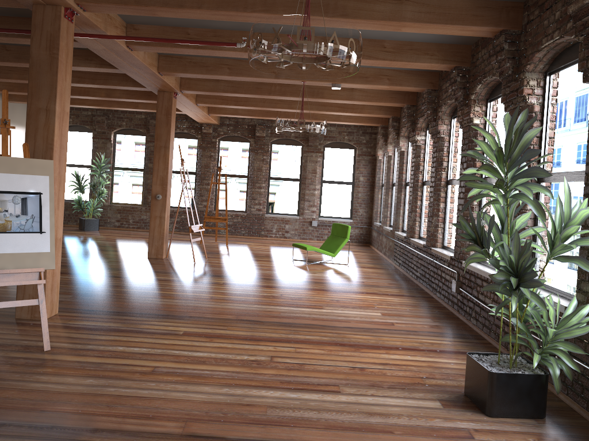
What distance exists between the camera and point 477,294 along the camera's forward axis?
5734 millimetres

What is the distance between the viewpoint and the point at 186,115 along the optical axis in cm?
1414

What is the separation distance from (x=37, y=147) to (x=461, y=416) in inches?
173

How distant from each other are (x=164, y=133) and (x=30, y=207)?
17.2 ft

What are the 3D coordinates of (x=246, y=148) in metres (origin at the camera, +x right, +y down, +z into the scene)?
(-1.35, -1.37, 14.37)

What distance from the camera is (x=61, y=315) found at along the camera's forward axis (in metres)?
5.22

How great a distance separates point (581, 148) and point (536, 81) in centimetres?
94

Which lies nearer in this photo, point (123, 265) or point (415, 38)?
point (415, 38)

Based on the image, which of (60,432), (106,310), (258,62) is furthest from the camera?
(106,310)

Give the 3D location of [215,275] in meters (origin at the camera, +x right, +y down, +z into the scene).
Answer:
(-1.24, 1.24, 8.08)

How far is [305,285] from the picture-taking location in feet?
25.4

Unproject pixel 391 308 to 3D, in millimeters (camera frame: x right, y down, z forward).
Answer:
(1238, 1428, 6508)

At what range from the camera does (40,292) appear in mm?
4207

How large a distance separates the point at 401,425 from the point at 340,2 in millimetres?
3744

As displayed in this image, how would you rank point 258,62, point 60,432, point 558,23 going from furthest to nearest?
1. point 558,23
2. point 258,62
3. point 60,432

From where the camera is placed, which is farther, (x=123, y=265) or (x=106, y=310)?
(x=123, y=265)

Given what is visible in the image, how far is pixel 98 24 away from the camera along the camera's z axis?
555cm

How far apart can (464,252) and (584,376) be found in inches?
112

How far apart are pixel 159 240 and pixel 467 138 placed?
573 cm

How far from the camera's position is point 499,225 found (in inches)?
158

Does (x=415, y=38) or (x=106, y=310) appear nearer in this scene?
(x=106, y=310)

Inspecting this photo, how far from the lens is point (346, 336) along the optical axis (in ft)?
16.8

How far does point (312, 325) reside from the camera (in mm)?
5463
